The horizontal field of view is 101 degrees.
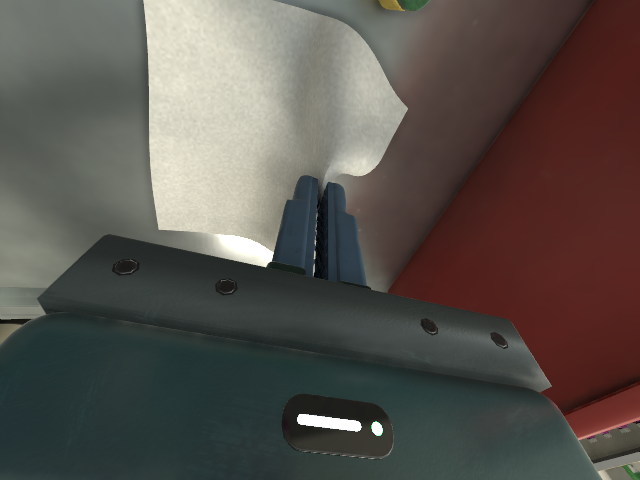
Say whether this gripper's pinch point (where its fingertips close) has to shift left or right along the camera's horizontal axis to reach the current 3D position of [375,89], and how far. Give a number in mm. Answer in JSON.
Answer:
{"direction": "right", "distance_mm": 29}

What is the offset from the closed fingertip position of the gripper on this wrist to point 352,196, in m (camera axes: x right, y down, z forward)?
(0.029, -0.011, 0.076)

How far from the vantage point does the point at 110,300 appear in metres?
0.049

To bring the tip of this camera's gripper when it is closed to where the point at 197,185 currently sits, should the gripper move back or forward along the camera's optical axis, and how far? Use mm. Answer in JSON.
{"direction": "forward", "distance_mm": 34}

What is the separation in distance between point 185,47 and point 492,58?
0.189 m

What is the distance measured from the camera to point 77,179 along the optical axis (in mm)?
168

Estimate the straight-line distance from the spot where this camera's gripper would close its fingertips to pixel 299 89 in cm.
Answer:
6.2

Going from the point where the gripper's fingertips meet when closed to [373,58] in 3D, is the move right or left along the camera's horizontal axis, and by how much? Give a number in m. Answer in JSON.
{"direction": "right", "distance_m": 0.027}

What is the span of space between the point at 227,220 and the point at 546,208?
0.227 metres

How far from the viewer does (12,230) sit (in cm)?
18.1

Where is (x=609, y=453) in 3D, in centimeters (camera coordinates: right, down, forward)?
(231.3, 170.6, 211.1)

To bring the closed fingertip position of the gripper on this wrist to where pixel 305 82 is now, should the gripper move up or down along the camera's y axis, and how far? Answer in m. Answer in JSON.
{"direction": "up", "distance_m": 0.063}

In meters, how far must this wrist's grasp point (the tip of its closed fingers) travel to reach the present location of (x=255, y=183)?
0.062

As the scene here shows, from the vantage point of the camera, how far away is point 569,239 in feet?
0.539

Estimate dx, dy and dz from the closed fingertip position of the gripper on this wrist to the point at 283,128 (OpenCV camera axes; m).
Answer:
(-0.022, -0.044, 0.016)

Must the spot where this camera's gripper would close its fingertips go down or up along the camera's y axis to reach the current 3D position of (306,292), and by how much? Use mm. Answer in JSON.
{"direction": "down", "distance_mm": 38}

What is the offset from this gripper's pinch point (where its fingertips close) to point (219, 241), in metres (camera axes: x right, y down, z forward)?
(-0.085, 0.027, 0.076)

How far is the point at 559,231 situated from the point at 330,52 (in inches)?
6.95

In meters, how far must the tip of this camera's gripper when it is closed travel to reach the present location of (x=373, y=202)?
0.099

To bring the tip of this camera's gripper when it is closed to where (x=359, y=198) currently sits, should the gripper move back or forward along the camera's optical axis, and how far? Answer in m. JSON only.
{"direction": "forward", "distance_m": 0.079}
